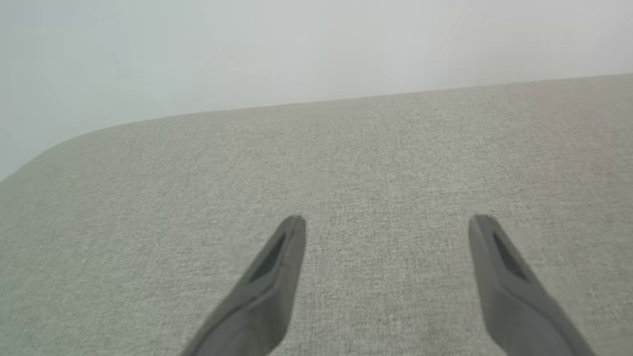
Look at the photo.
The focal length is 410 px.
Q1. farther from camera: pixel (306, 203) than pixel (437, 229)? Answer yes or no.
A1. Yes.

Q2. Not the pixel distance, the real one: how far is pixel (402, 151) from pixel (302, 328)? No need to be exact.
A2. 15 centimeters.

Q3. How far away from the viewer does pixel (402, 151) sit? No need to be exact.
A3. 27 centimeters.

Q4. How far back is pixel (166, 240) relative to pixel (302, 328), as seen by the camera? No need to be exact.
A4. 7 centimeters.

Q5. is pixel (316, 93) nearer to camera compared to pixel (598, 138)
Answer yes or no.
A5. No.

